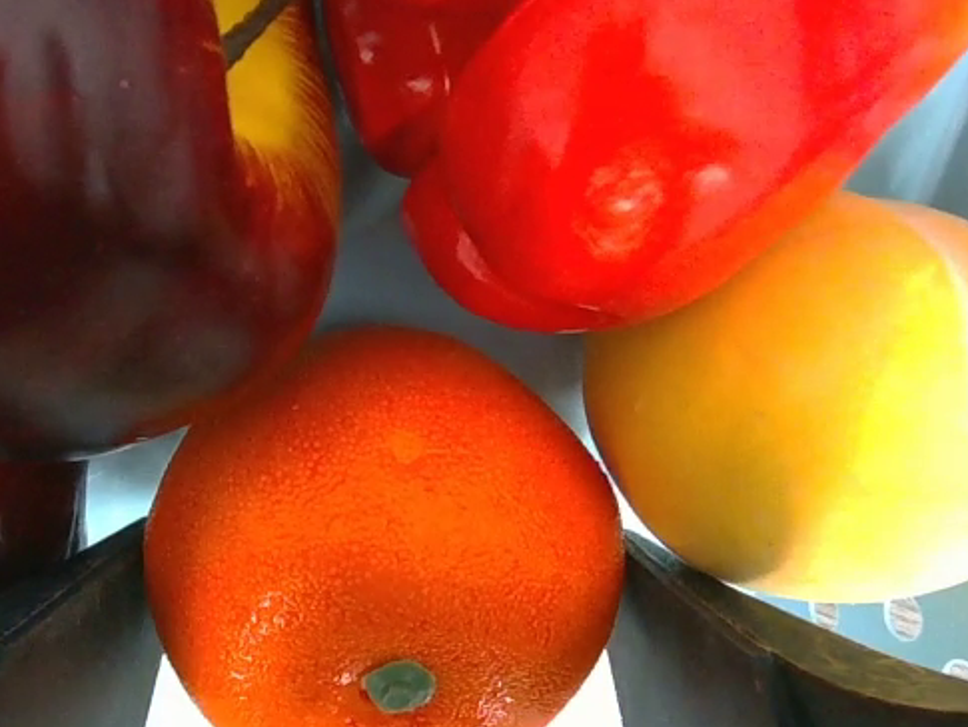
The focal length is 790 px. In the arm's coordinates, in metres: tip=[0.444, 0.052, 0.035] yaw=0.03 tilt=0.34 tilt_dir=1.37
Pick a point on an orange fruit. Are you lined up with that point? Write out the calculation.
Orange fruit: pixel (384, 542)
Spot straight below the gripper: (383, 535)
Offset right in the picture ≈ -0.003 m
Offset up in the picture ≈ 0.029 m
Picture right, in the arm's axes = (cos(yaw), sin(yaw)) = (cos(0.03), sin(0.03)) = (1.000, 0.030)
Picture up, in the arm's axes = (-sin(yaw), cos(yaw)) = (-0.030, 1.000)
Move = offset right × picture right + offset up × picture up = -0.003 × (1.000, 0.030) + 0.029 × (-0.030, 1.000) = (-0.004, 0.029) m
Target = tip + move = (0.444, 0.052) + (-0.004, 0.029) = (0.440, 0.081) m
Length of the move = √((-0.004)² + 0.029²) = 0.029 m
Lined up (within 0.02 m)? 0.029 ≥ 0.02, so no
